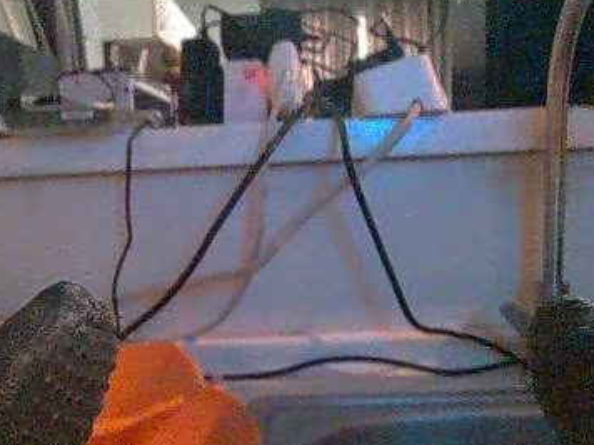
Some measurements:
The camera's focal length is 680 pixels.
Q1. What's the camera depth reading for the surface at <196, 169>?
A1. 23.3 in

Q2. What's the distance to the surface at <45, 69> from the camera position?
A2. 29.7 in

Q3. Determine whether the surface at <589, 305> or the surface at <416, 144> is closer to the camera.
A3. the surface at <589, 305>

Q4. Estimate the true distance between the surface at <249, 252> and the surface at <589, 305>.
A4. 20.3 in

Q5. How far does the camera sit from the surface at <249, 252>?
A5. 23.7 in

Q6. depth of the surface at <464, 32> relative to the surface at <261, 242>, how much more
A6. 5.9 in

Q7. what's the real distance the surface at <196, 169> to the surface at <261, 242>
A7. 3.4 in

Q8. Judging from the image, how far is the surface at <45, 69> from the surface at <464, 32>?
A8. 18.3 in

